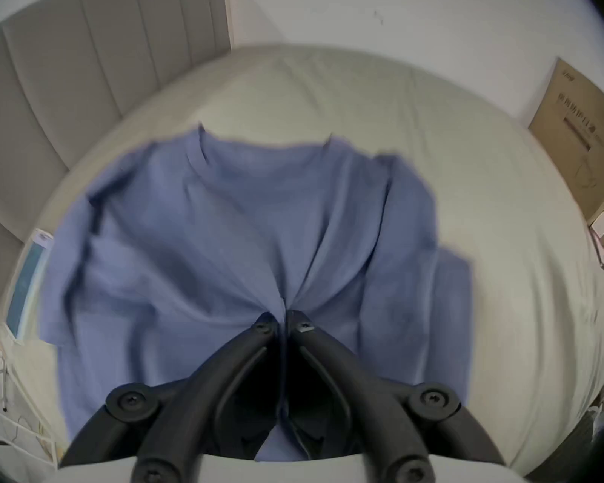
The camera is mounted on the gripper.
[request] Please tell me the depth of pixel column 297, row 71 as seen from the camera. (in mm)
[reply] About 395 mm.
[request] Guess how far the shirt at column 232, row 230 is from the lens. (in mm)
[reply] About 170 mm.
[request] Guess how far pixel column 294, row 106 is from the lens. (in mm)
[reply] About 290 mm.
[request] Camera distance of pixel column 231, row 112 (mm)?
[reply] About 278 mm.
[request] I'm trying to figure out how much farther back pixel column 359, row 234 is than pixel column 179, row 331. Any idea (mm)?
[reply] About 45 mm.
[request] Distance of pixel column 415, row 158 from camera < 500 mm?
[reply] Yes.
